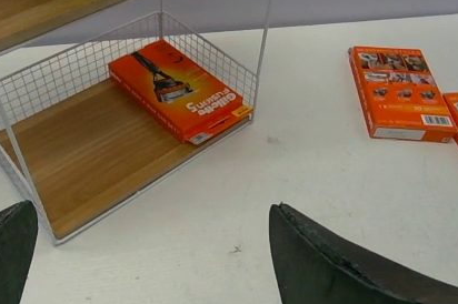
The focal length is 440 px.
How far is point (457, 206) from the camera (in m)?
0.489
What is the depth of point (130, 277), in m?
0.441
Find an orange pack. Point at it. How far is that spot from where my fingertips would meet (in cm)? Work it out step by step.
Where the fingertips would meet: pixel (154, 210), depth ≈ 14.9 cm
Orange pack: pixel (399, 94), depth ≈ 58.0 cm
Ahead = object depth − fingertip depth = 58.0 − 14.9 = 43.1 cm
Right of the fingertips ≈ 31.4 cm
Down from the fingertips ≈ -10.5 cm
Straight-line distance = √(ahead² + right² + down²) = √(43.1² + 31.4² + (-10.5)²) = 54.3 cm
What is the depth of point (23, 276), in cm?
13.7
